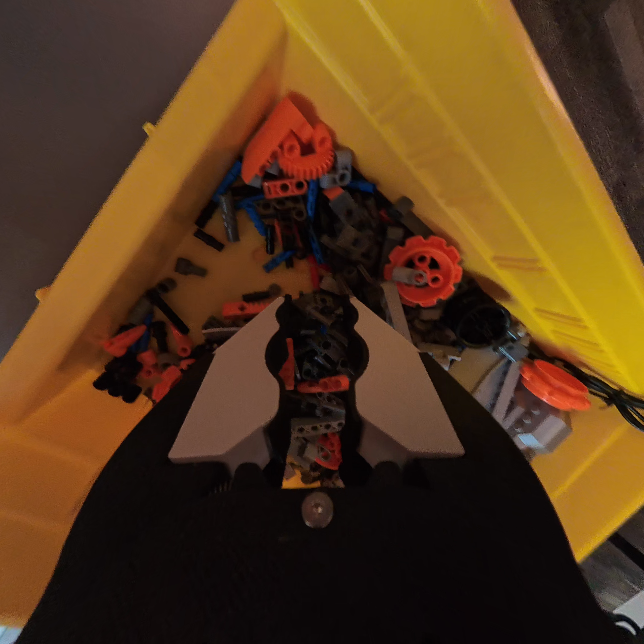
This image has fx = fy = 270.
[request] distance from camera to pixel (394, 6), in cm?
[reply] roughly 7.1cm
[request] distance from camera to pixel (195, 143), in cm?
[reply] roughly 9.9cm
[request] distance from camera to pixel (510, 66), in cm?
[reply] roughly 6.7cm
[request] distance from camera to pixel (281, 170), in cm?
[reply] roughly 14.0cm
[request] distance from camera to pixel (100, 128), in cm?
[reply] roughly 12.8cm
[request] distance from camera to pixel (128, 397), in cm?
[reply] roughly 15.6cm
